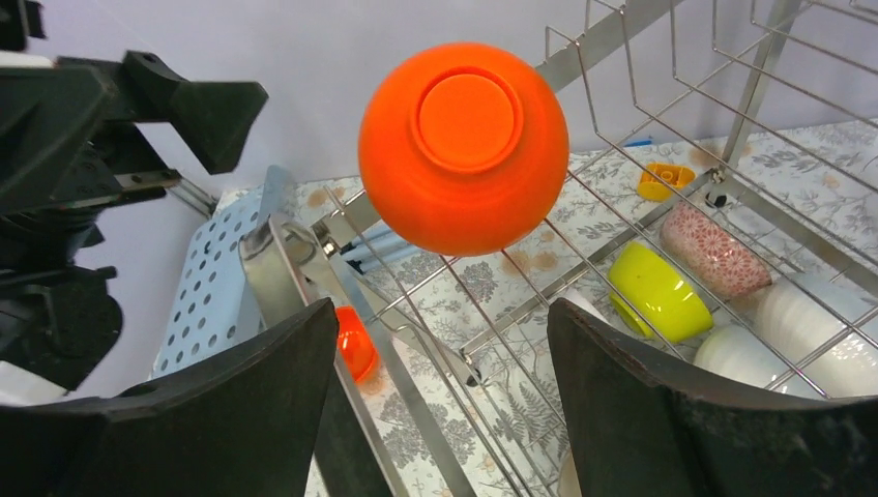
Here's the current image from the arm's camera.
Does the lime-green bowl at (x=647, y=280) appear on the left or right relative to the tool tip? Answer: right
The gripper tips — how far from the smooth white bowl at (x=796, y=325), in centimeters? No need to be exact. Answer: 35 centimeters
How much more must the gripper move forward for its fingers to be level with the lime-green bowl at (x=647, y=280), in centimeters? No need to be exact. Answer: 16 centimeters
